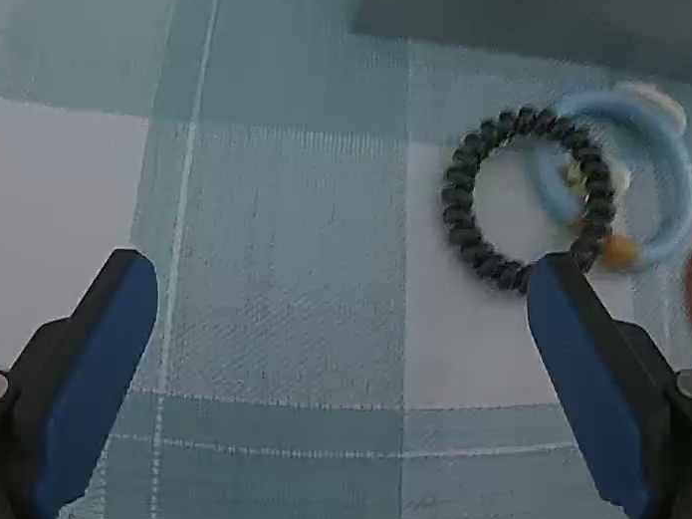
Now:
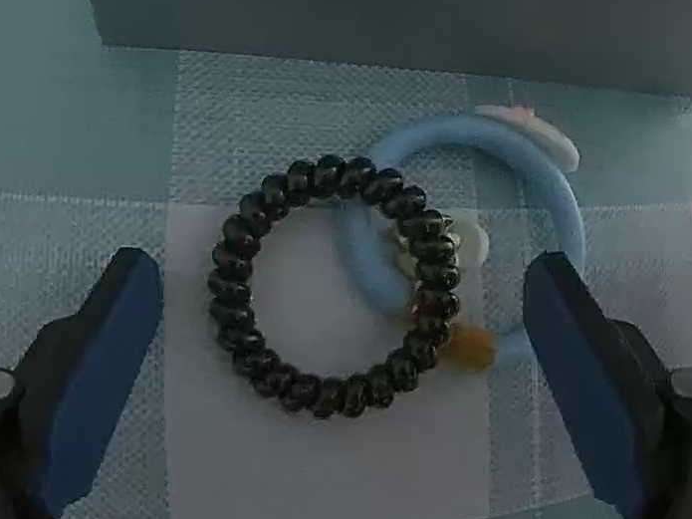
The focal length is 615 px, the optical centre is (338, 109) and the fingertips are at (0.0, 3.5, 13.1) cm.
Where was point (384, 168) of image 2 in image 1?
[562, 117]
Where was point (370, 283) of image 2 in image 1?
[553, 199]
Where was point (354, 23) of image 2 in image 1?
[537, 18]
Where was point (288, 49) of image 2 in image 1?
[487, 39]
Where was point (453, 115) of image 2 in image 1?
[598, 89]
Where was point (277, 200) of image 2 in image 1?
[492, 137]
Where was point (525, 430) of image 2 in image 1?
[658, 320]
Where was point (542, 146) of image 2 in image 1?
[661, 113]
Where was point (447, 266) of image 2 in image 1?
[607, 183]
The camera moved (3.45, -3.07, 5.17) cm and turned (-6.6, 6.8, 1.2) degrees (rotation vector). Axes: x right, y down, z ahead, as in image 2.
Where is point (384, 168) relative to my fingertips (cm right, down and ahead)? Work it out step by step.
Same point in image 1: (562, 117)
Lens distortion: small
With the camera's turn undone = (562, 117) rotated by (6.6, -6.8, -1.2) degrees = (483, 43)
Shift in y = 43 - 168 = -125 px
Pixels from centre = 43 - 109 = -66 px
Depth = (focal length · move down - pixels from centre · move ahead) / shift = (615 · (-3.07) - (-66) · 5.17) / (-125) = (-1888.05 - (-341.22)) / (-125) = -1546.83 / (-125) = 12.4 cm
Right of the camera = (x - centre x) · depth / focal length = (384 - 338) · 12.4 / 615 = 0.9 cm
Down from the camera = (y - centre y) · depth / focal length = (168 - 109) · 12.4 / 615 = 1.2 cm
From the fingertips = (right, down, depth) - fingertips = (0.9, 1.2, 12.4) - (0.0, 3.5, 13.1) = (0.9, -2.3, -0.7) cm
Between the fingers? no
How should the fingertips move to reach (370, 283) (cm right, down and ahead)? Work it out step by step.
Same point in image 1: (553, 199)
Lens distortion: small
With the camera's turn undone = (553, 199) rotated by (6.6, -6.8, -1.2) degrees = (473, 122)
Shift in y = 122 - 283 = -161 px
Pixels from centre = 122 - 109 = 13 px
Depth = (focal length · move down - pixels from centre · move ahead) / shift = (615 · (-3.07) - 13 · 5.17) / (-161) = (-1888.05 - 67.21) / (-161) = -1955.26 / (-161) = 12.1 cm
Right of the camera = (x - centre x) · depth / focal length = (370 - 338) · 12.1 / 615 = 0.6 cm
Down from the camera = (y - centre y) · depth / focal length = (283 - 109) · 12.1 / 615 = 3.4 cm
From the fingertips = (right, down, depth) - fingertips = (0.6, 3.4, 12.1) - (0.0, 3.5, 13.1) = (0.6, -0.1, -1.0) cm
Between the fingers? yes
